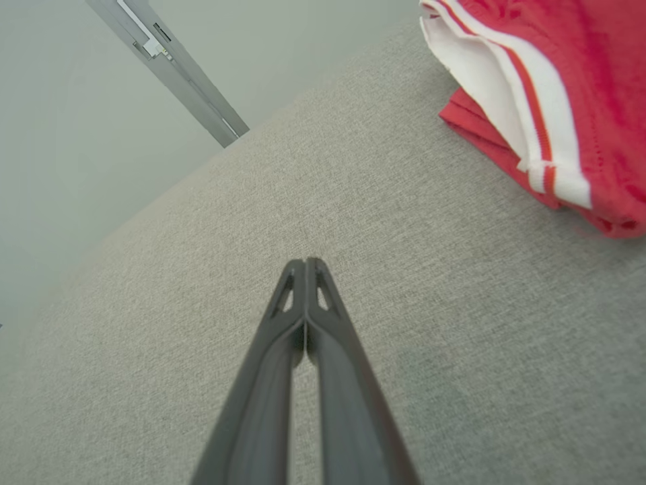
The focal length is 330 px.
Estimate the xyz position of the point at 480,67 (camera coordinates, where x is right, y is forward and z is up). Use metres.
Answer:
(0.078, 0.169, 0.087)

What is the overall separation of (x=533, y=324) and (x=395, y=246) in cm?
6.8

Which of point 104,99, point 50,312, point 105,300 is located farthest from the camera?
point 104,99

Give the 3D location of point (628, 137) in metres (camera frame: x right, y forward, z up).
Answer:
(0.103, 0.117, 0.035)

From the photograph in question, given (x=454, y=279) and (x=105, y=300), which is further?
(x=105, y=300)

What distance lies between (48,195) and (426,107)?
32.77 inches

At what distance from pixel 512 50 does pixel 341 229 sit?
0.117 metres

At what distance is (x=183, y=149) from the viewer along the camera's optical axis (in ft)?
2.295

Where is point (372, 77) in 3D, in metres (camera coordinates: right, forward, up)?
(0.044, 0.296, 0.144)

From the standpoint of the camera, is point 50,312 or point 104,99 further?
point 104,99

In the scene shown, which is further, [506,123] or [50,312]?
[50,312]

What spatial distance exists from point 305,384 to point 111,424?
0.150 metres

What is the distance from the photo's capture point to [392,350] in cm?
14.9

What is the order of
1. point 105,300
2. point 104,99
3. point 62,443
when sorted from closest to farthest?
point 62,443 → point 105,300 → point 104,99

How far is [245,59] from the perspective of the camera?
620 millimetres

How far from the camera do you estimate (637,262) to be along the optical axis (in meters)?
0.125

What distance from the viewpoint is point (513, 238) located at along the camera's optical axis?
150 mm

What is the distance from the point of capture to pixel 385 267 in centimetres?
17.2

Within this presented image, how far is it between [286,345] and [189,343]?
0.162 meters

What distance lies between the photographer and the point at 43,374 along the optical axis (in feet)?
0.968

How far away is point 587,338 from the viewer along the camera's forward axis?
12.0 cm

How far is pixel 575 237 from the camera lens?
139 millimetres

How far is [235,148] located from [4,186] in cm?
65.7
